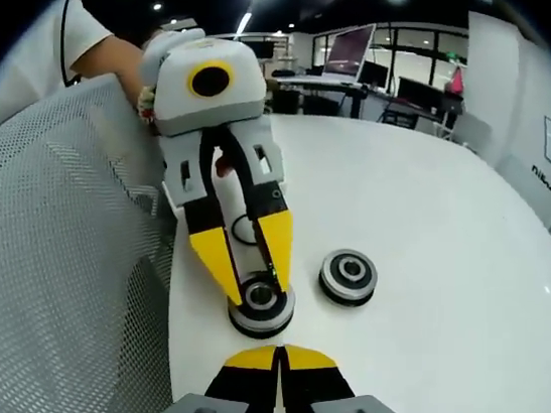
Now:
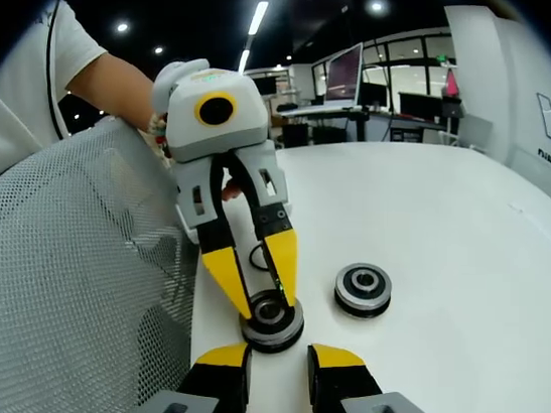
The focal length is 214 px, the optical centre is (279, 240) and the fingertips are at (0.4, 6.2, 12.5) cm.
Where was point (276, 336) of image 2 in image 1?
[267, 323]
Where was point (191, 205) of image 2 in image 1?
[179, 181]
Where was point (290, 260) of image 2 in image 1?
[285, 244]
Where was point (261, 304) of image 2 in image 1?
[252, 287]
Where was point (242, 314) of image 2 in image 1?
[231, 299]
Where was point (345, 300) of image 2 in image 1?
[329, 286]
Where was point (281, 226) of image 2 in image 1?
[276, 207]
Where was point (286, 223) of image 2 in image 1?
[281, 203]
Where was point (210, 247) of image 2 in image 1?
[198, 227]
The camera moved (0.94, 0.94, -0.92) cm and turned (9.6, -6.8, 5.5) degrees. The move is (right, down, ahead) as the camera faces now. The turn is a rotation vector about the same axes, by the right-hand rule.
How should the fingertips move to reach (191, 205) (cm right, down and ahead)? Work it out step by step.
In image 1: (179, 181)
Lens distortion: too large to triangulate
Estimated depth: about 13.6 cm
Right of the camera: about -6.0 cm
Down from the camera: about -2.4 cm
From the fingertips = (right, down, depth) - fingertips = (-6.0, -2.4, 13.6) - (0.4, 6.2, 12.5) = (-6.4, -8.6, 1.1) cm
Would the fingertips close on that exact spot? no
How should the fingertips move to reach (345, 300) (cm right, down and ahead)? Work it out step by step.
In image 1: (329, 286)
Lens distortion: too large to triangulate
Estimated depth: about 13.5 cm
Right of the camera: about 4.4 cm
Down from the camera: about 4.0 cm
From the fingertips = (right, down, depth) - fingertips = (4.4, 4.0, 13.5) - (0.4, 6.2, 12.5) = (4.0, -2.2, 1.0) cm
Would the fingertips close on that exact spot? no
